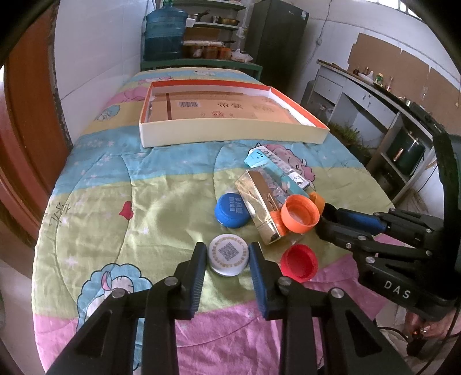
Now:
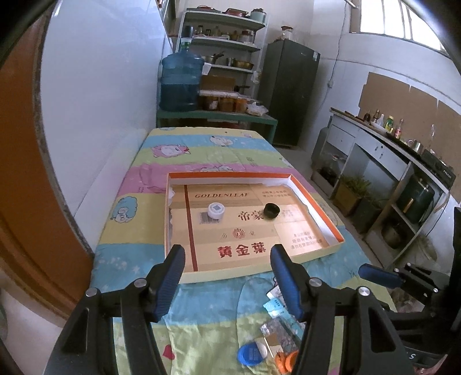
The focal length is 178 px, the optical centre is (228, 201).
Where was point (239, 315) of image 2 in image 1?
[217, 170]
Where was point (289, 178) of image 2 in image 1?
[269, 90]
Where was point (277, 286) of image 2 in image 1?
[259, 146]
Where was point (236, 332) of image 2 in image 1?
[213, 185]
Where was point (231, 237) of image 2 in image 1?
[210, 116]
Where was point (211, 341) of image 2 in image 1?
[181, 192]
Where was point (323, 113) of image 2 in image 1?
[310, 67]
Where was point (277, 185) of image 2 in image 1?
[258, 95]
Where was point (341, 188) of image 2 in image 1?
hidden
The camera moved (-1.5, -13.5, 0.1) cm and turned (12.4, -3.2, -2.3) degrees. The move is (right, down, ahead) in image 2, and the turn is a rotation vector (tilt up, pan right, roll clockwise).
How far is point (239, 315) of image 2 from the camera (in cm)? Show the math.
Match in image 1: (217, 170)
Lens distortion: too large to triangulate
Depth by eye ≈ 18.7 cm
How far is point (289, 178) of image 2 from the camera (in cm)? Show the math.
Match in image 1: (269, 90)
Lens distortion: too large to triangulate
Depth by eye ≈ 43.2 cm
